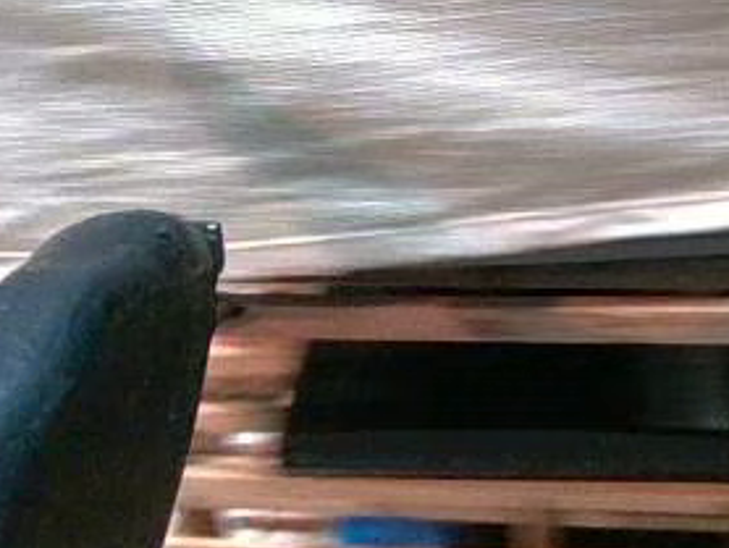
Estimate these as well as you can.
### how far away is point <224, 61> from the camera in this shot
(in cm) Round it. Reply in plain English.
The estimated depth of point <224, 61> from the camera is 32 cm.

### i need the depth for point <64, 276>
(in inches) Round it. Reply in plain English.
Point <64, 276> is at a depth of 3 in.

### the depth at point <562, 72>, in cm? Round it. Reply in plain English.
In camera coordinates, point <562, 72> has a depth of 30 cm.

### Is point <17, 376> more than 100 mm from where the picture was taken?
No.

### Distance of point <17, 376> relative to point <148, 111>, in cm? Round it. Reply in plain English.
The vector from point <148, 111> to point <17, 376> has a length of 28 cm.

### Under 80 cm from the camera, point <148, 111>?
Yes.

